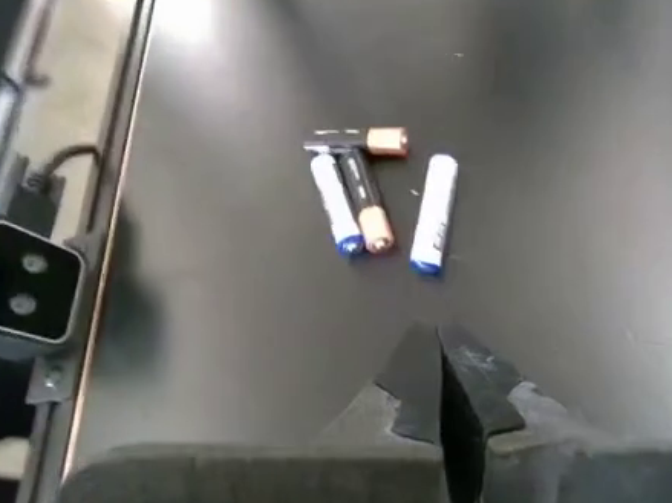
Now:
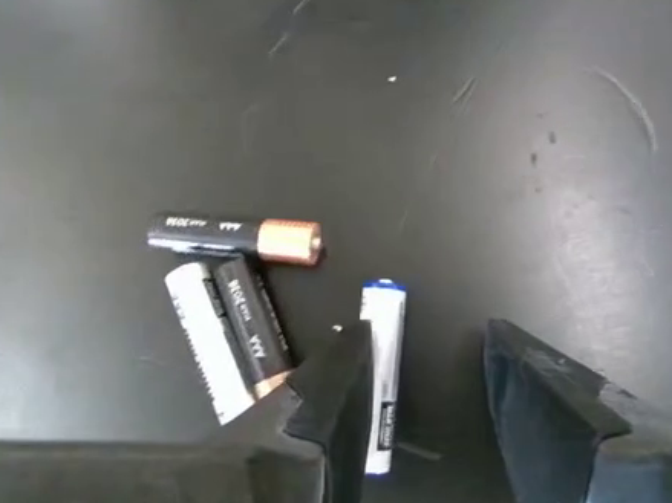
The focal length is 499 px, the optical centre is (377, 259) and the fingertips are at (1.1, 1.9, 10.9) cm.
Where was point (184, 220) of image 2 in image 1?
[325, 131]
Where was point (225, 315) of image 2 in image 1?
[344, 181]
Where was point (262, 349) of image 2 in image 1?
[364, 193]
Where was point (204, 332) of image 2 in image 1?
[331, 192]
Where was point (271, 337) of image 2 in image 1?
[371, 189]
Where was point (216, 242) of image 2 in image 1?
[343, 144]
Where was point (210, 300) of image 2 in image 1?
[336, 174]
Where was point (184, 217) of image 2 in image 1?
[325, 129]
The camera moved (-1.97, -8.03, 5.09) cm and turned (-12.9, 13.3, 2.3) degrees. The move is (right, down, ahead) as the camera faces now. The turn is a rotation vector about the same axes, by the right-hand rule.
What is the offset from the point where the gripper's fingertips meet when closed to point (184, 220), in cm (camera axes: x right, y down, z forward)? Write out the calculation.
Match in image 1: (325, 131)
Lens distortion: small
With the camera's turn undone = (325, 131) rotated by (12.9, -13.3, -2.3) degrees = (183, -6)
Parallax in y = -6 - 220 = -226 px
Pixels from centre = -6 - 259 = -265 px
Depth = (focal length × move down - pixels from centre × move ahead) / parallax = (499 × (-8.03) - (-265) × 5.09) / (-226) = (-4006.97 - (-1348.85)) / (-226) = -2658.12 / (-226) = 11.8 cm
Right of the camera = (x - centre x) × depth / focal length = (184 - 377) × 11.8 / 499 = -4.6 cm
Down from the camera = (y - centre y) × depth / focal length = (220 - 259) × 11.8 / 499 = -0.9 cm
Offset = (right, down, depth) - fingertips = (-4.6, -0.9, 11.8) - (1.1, 1.9, 10.9) = (-5.7, -2.8, 0.9) cm
Between the fingers? no
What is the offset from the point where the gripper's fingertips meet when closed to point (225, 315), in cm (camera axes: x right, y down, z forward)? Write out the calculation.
Match in image 1: (344, 181)
Lens distortion: small
With the camera's turn undone = (344, 181) rotated by (12.9, -13.3, -2.3) degrees = (211, 56)
Parallax in y = 56 - 315 = -259 px
Pixels from centre = 56 - 259 = -203 px
Depth = (focal length × move down - pixels from centre × move ahead) / parallax = (499 × (-8.03) - (-203) × 5.09) / (-259) = (-4006.97 - (-1033.27)) / (-259) = -2973.7 / (-259) = 11.5 cm
Right of the camera = (x - centre x) × depth / focal length = (225 - 377) × 11.5 / 499 = -3.5 cm
Down from the camera = (y - centre y) × depth / focal length = (315 - 259) × 11.5 / 499 = 1.3 cm
Offset = (right, down, depth) - fingertips = (-3.5, 1.3, 11.5) - (1.1, 1.9, 10.9) = (-4.6, -0.6, 0.6) cm
Between the fingers? maybe
